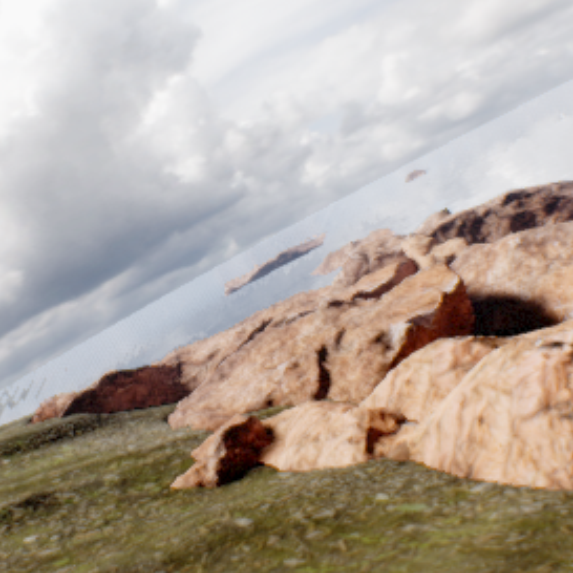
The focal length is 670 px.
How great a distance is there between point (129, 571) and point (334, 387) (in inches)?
1637

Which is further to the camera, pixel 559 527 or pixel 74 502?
pixel 74 502

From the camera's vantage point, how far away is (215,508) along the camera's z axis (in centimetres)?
3997

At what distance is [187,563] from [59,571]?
24.4ft

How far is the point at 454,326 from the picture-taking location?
3191 inches

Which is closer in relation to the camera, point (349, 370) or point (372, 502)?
point (372, 502)

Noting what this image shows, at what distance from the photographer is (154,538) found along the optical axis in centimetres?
3643

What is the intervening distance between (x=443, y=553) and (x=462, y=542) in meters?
1.20

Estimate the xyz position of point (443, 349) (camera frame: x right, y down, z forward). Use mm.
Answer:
(11149, 4477, 53798)

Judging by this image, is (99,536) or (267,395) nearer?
(99,536)

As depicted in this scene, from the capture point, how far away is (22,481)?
202ft

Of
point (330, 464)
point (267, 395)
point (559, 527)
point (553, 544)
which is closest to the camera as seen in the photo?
point (553, 544)

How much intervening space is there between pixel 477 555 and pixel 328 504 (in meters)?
11.5

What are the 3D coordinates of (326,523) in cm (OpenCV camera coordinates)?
(147, 1114, 3409)

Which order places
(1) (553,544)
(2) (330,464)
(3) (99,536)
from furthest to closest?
(2) (330,464) > (3) (99,536) > (1) (553,544)

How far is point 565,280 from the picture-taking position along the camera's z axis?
84.1m

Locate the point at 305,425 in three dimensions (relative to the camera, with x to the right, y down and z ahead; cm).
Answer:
(85, 1037, 5352)

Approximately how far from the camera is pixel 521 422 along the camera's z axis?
1418 inches

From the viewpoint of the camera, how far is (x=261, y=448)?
56.7 m

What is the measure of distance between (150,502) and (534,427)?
25.4 meters

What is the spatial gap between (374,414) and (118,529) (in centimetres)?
1821

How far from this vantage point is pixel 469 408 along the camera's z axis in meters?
38.9

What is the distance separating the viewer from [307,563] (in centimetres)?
2986
